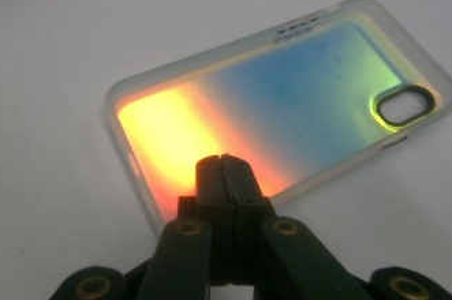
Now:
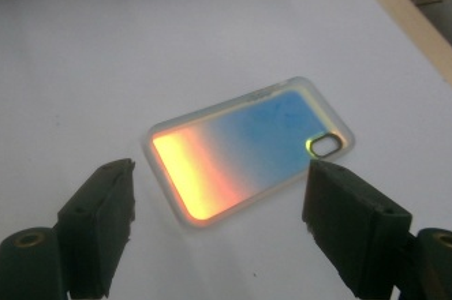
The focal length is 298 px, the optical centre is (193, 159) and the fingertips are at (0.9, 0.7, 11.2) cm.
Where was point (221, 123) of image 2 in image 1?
[229, 77]
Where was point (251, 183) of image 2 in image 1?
[281, 168]
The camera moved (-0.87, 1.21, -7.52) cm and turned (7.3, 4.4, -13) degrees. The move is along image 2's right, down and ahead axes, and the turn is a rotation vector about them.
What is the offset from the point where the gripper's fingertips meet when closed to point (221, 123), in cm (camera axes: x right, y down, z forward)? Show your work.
Match in image 1: (229, 77)
Lens distortion: small
Without the rotation = (229, 77) rotated by (-7.3, -4.4, 13) degrees = (218, 124)
Shift in x = 218 - 221 = -3 px, too small to triangulate
Depth by eye ≈ 22.8 cm
Right of the camera = (x - centre x) * depth / focal length = (221 - 193) * 22.8 / 298 = 2.1 cm
Down from the camera = (y - centre y) * depth / focal length = (123 - 159) * 22.8 / 298 = -2.8 cm
From the fingertips = (right, down, depth) - fingertips = (2.1, -2.8, 22.8) - (0.9, 0.7, 11.2) = (1.2, -3.5, 11.6) cm
Is that point where the fingertips would close? no
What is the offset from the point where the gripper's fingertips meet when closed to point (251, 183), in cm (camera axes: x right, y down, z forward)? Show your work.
Match in image 1: (281, 168)
Lens distortion: small
Without the rotation = (281, 168) rotated by (-7.3, -4.4, 13) degrees = (249, 223)
Shift in y = 223 - 183 = 40 px
Pixels from centre = 223 - 159 = 64 px
Depth = (focal length * move down - pixels from centre * move ahead) / shift = (298 * 1.21 - 64 * (-7.52)) / 40 = (360.58 - (-481.28)) / 40 = 841.86 / 40 = 21.0 cm
Right of the camera = (x - centre x) * depth / focal length = (251 - 193) * 21.0 / 298 = 4.1 cm
Down from the camera = (y - centre y) * depth / focal length = (183 - 159) * 21.0 / 298 = 1.7 cm
From the fingertips = (right, down, depth) - fingertips = (4.1, 1.7, 21.0) - (0.9, 0.7, 11.2) = (3.2, 1.0, 9.8) cm
Is that point where the fingertips would close? no
